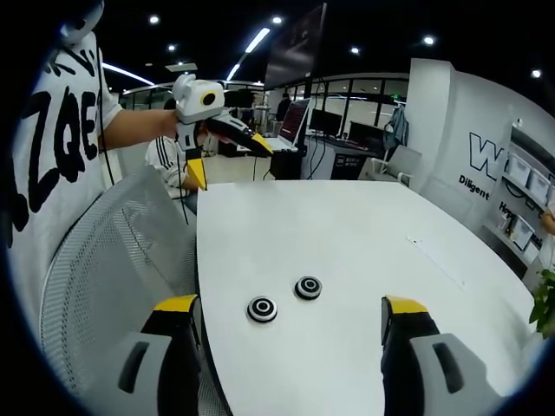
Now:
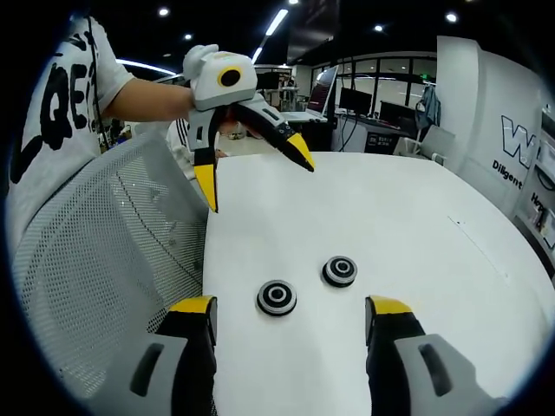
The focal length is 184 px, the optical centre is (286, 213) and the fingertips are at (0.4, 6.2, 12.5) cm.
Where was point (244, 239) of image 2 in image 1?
[230, 261]
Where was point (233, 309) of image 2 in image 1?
[227, 317]
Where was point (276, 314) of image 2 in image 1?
[263, 321]
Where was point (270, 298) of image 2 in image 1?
[257, 309]
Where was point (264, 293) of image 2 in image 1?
[253, 305]
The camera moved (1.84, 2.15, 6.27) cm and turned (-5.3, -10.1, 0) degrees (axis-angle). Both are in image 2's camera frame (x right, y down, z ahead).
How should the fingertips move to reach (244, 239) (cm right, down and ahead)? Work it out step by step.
In image 1: (230, 261)
Lens distortion: too large to triangulate
Estimated depth ≈ 27.6 cm
Right of the camera = (x − centre x) × depth ÷ focal length = (244 − 286) × 27.6 ÷ 184 = -6.3 cm
Down from the camera = (y − centre y) × depth ÷ focal length = (239 − 213) × 27.6 ÷ 184 = 3.9 cm
Offset = (right, down, depth) − fingertips = (-6.3, 3.9, 27.6) − (0.4, 6.2, 12.5) = (-6.7, -2.3, 15.1) cm
Between the fingers? no
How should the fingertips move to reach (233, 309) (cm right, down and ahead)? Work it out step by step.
In image 1: (227, 317)
Lens distortion: too large to triangulate
Estimated depth ≈ 18.2 cm
Right of the camera ≈ -6.0 cm
Down from the camera ≈ 10.9 cm
Offset = (right, down, depth) − fingertips = (-6.0, 10.9, 18.2) − (0.4, 6.2, 12.5) = (-6.4, 4.7, 5.7) cm
Between the fingers? no
